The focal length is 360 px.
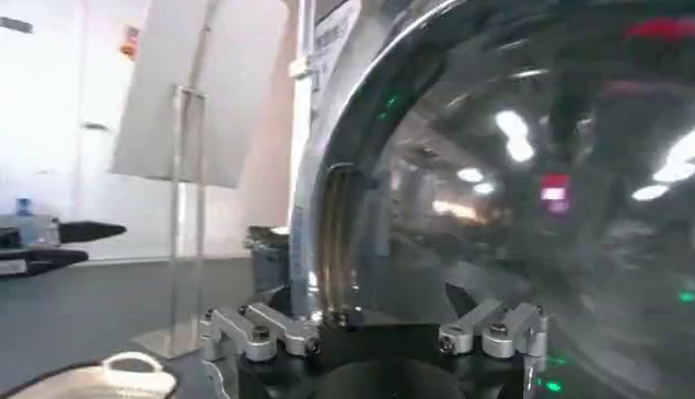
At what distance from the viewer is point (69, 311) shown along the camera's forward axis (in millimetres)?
1942

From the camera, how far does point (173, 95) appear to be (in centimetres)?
144.9

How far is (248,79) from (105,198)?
2098 mm

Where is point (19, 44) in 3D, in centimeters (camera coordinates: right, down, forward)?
(-247.6, -117.0, 277.7)

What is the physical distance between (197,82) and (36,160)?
2198mm

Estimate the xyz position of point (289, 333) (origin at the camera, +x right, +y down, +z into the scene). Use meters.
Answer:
(-0.021, 0.050, 0.133)

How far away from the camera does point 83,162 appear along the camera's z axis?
297.0cm

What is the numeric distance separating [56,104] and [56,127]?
0.181m

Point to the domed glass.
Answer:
(523,185)

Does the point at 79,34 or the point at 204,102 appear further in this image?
the point at 79,34

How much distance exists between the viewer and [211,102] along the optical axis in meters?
1.601

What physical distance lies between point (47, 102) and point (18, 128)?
0.283m

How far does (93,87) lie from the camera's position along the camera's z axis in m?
3.015

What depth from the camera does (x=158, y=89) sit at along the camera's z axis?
1400 mm

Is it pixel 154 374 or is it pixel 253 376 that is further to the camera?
pixel 154 374

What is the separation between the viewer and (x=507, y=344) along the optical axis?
13.0 cm

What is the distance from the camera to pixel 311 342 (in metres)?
0.132

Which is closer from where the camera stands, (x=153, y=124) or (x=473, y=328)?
(x=473, y=328)
